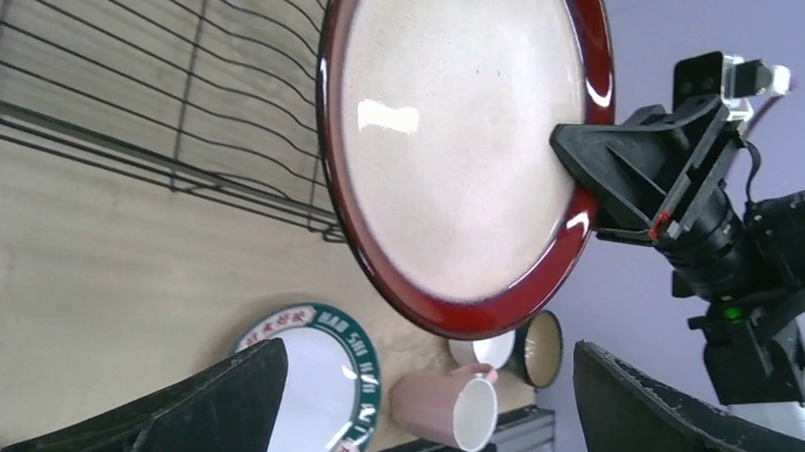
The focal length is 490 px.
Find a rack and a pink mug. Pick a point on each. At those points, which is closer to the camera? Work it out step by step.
Rack: pixel (145, 82), depth ≈ 40.1 cm
Pink mug: pixel (444, 405), depth ≈ 53.8 cm
Comparison: 40.1 < 53.8
Answer: rack
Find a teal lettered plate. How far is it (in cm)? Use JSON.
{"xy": [326, 420], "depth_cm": 52.3}
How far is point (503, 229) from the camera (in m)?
0.254
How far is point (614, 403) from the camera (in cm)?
10.8
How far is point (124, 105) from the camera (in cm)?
39.0
